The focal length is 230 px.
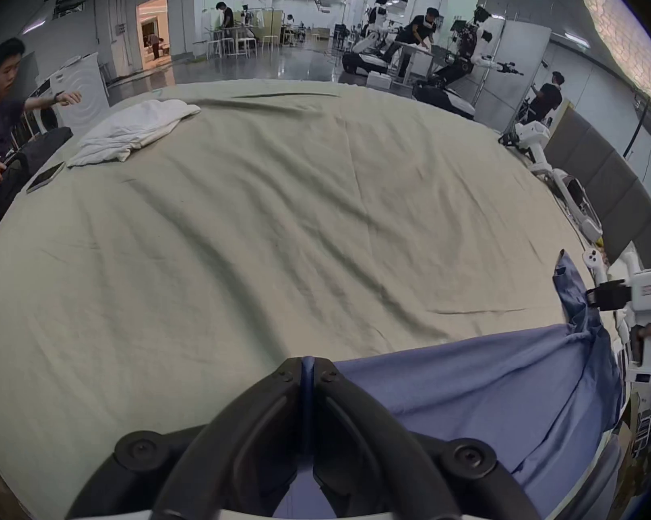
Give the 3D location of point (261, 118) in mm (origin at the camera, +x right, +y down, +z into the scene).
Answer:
(-115, -267, 363)

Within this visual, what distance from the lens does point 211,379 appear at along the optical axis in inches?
5.32

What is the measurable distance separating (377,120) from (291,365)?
506 millimetres

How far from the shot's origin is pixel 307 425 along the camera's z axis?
8.4 centimetres

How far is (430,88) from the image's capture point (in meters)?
1.764

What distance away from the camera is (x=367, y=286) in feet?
0.649

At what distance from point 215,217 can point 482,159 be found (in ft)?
1.933

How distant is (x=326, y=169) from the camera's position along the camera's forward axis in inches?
11.27

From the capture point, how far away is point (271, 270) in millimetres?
192

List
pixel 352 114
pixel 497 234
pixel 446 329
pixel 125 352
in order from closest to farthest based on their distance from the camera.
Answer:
pixel 125 352 → pixel 446 329 → pixel 497 234 → pixel 352 114

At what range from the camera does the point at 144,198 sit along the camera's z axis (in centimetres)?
21.9

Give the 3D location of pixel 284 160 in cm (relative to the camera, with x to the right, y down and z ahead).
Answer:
(-5.4, -13.5, 28.6)

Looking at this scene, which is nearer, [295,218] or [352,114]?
[295,218]

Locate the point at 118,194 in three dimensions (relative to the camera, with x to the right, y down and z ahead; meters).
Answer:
(-0.280, -0.093, 0.217)

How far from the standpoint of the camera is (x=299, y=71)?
8.427ft

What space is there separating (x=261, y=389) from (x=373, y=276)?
149 mm

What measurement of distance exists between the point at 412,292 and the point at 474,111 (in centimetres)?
282.3

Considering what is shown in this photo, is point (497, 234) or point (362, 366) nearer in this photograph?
point (362, 366)

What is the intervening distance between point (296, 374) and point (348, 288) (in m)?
0.112

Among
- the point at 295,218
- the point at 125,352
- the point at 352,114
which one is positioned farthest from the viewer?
the point at 352,114

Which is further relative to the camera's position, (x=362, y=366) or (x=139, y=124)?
(x=139, y=124)

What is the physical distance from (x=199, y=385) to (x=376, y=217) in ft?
0.765

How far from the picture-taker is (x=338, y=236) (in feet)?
0.734
